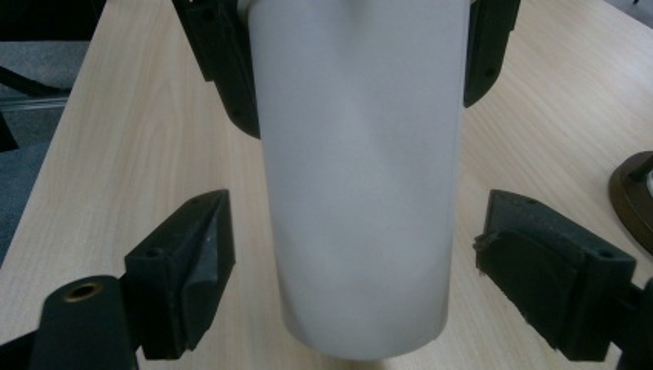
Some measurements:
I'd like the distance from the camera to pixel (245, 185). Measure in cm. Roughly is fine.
20cm
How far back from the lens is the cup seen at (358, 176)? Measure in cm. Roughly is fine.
7cm
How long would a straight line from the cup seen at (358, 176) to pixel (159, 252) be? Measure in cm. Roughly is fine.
4cm
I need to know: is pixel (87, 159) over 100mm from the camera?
yes
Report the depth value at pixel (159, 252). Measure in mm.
61mm
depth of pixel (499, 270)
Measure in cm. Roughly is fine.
8cm
